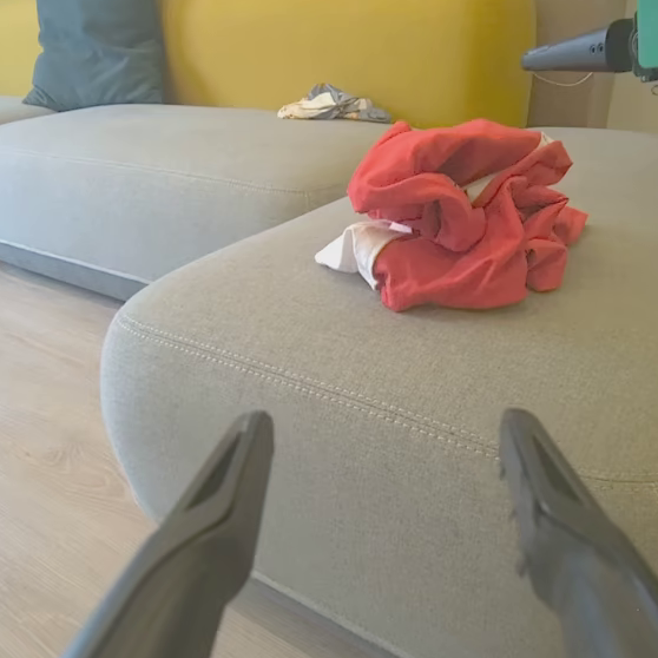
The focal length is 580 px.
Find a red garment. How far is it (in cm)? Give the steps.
Pixel: (481, 250)
Edge pixels: (464, 123), (472, 308)
Apparent span = sqrt((472 - 464)**2 + (308 - 123)**2) = 185 px
Actual span ~ 14.0 cm
Distance from the camera = focal length * actual span / apparent span = 580 * 14.0 / 185 = 43.9 cm
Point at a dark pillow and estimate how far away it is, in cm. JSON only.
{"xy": [99, 67], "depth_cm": 152.5}
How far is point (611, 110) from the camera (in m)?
1.586
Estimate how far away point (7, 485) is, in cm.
81.3
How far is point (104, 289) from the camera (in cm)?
121.5
